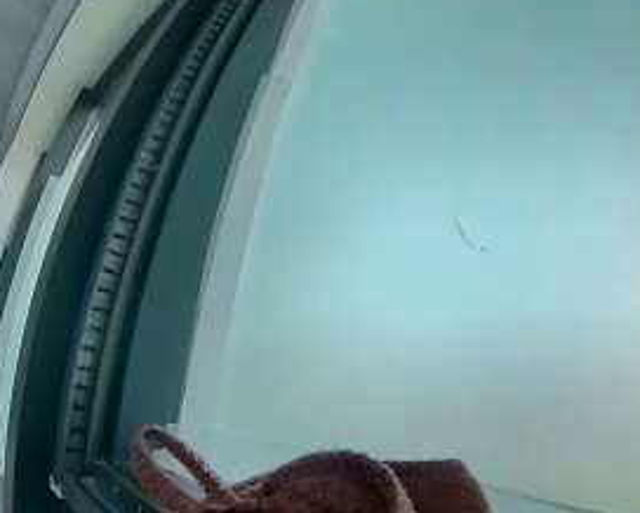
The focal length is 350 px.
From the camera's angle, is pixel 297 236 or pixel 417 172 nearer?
pixel 417 172

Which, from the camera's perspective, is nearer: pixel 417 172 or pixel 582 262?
pixel 582 262

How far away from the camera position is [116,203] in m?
0.291

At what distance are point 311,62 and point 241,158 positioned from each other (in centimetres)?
12.3

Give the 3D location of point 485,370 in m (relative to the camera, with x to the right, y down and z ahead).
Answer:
(0.073, 0.047, 0.139)

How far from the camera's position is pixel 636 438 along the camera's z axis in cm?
8.9

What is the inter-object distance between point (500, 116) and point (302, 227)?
0.146 m

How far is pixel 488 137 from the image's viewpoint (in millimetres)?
196

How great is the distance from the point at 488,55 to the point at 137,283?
0.986 feet

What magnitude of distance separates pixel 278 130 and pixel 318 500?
326mm

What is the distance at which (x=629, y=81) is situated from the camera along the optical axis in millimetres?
157

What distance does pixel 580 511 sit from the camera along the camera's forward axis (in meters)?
0.087

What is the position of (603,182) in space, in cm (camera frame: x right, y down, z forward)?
(13.0, -4.4, 14.4)

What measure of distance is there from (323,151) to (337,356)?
16.5cm

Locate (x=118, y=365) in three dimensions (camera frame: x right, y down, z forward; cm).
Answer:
(-15.4, 7.4, 24.7)

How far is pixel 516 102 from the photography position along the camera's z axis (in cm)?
19.6

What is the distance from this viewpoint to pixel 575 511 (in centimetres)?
8.8

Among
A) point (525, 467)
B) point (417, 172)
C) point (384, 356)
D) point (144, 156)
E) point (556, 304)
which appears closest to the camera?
point (525, 467)

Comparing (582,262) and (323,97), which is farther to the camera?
(323,97)

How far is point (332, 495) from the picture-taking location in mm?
75

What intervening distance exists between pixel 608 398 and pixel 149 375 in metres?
0.294

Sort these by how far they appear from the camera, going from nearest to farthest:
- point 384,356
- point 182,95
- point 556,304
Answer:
point 556,304
point 384,356
point 182,95

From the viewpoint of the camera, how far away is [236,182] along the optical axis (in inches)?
13.70
